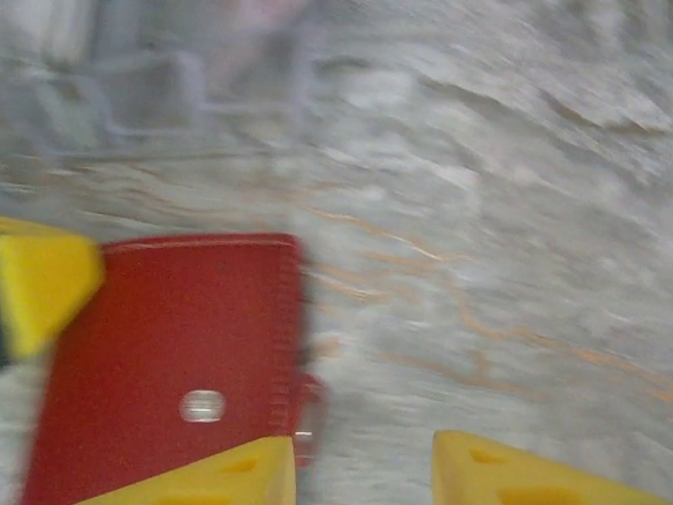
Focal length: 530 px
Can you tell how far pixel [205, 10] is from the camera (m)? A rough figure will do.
0.20
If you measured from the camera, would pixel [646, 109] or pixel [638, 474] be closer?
pixel [638, 474]
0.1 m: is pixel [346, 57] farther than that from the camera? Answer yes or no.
yes
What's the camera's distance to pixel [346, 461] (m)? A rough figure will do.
0.15
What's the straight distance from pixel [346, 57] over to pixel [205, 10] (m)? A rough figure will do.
0.06
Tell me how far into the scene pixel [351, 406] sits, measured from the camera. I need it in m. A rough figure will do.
0.16
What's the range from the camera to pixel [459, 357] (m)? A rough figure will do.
0.15
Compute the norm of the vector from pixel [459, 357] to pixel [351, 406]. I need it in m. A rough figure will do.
0.04
